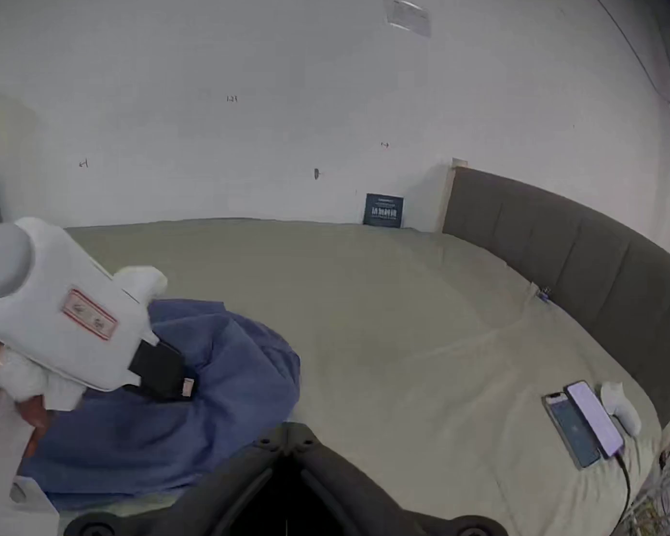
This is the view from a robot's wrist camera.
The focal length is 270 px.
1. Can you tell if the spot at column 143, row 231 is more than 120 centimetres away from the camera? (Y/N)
N
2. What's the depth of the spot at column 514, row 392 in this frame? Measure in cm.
Approx. 33.7 centimetres
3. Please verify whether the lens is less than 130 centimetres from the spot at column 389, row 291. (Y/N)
Y
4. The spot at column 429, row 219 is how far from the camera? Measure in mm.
Approx. 1248 millimetres
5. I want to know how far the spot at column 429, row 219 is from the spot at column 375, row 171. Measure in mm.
Approx. 348 millimetres
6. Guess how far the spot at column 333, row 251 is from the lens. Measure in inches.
Approx. 29.4 inches
